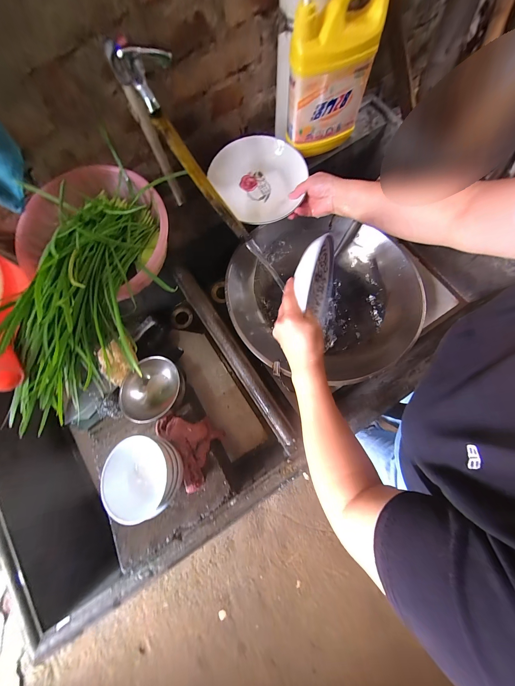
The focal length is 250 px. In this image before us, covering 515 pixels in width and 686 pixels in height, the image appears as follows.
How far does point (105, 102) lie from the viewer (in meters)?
0.42

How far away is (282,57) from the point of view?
0.49 meters

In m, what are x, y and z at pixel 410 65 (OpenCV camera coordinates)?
(0.494, -0.898, 0.800)

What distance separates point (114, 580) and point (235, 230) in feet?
2.04

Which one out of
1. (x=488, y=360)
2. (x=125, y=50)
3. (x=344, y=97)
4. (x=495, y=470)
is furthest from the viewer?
(x=344, y=97)

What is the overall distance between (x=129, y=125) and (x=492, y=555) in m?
0.74

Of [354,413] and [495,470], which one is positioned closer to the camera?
[495,470]

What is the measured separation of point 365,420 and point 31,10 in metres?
0.74

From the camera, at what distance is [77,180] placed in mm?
508

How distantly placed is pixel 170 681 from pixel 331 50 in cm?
187.3

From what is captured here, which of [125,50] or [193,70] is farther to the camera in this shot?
[193,70]

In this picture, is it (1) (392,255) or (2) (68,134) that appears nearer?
(2) (68,134)

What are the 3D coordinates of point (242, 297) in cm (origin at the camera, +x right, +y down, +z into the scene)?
(-3.5, -10.7, 58.6)

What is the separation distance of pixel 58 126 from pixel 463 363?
2.240 ft

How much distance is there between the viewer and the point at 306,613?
3.199 ft

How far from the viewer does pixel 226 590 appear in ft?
3.31

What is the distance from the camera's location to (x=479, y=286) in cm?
59.2

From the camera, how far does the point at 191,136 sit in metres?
0.58

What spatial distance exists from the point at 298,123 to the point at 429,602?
2.203 feet

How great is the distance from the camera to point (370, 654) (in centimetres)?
88.1

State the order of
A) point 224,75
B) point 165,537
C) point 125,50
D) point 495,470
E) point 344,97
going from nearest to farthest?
point 495,470
point 125,50
point 165,537
point 344,97
point 224,75

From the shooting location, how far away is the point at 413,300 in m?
0.56

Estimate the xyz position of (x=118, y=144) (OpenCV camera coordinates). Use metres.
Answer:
(-0.273, -0.390, 0.486)
